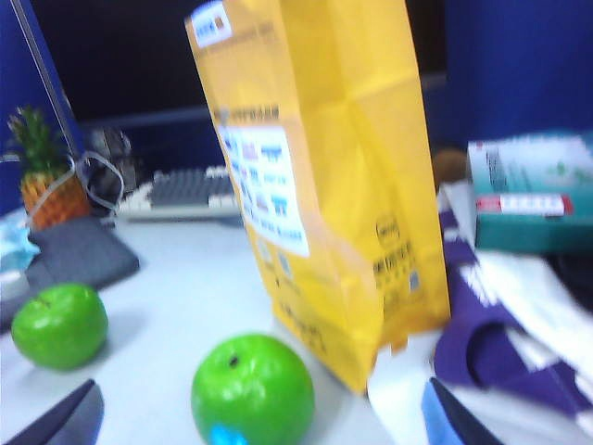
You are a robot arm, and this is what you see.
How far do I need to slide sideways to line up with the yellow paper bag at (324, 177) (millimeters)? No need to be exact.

19 millimeters to the right

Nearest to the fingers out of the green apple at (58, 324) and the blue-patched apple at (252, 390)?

The blue-patched apple

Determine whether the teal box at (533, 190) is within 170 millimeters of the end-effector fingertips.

No

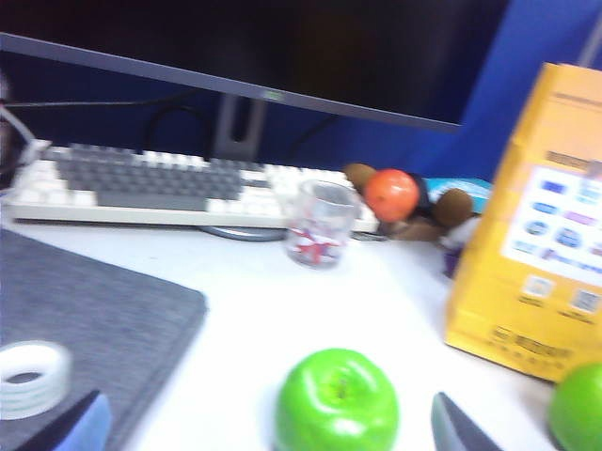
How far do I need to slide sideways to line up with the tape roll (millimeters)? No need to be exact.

155 millimeters to the left

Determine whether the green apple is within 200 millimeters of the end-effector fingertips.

Yes

